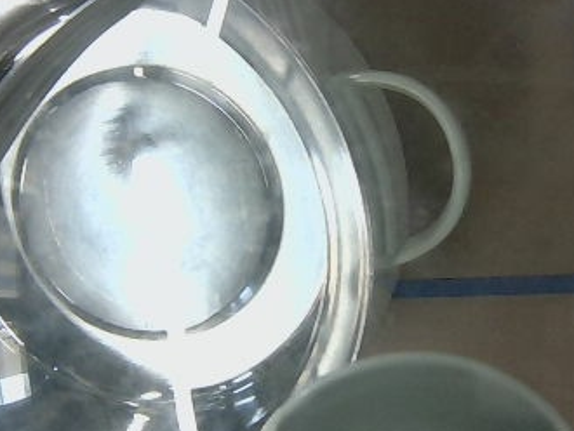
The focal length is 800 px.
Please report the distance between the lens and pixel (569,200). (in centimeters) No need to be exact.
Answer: about 39 centimeters
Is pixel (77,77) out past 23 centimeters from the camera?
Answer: yes
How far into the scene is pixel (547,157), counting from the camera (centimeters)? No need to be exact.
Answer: about 38 centimeters
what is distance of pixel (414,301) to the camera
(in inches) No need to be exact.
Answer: about 16 inches
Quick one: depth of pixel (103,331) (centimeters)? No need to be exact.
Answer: about 33 centimeters
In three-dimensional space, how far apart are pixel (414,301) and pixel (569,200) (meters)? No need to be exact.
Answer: about 0.09 meters
